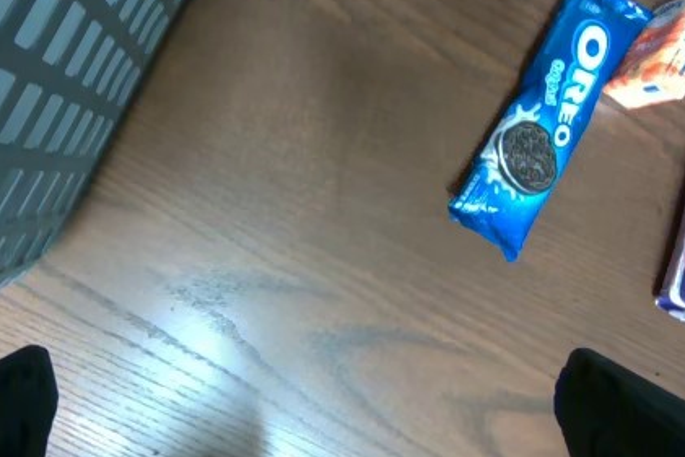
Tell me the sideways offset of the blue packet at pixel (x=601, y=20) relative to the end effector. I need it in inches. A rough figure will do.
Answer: Right 8 in.
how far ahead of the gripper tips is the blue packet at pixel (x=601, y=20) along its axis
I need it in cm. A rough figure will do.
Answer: 30 cm.
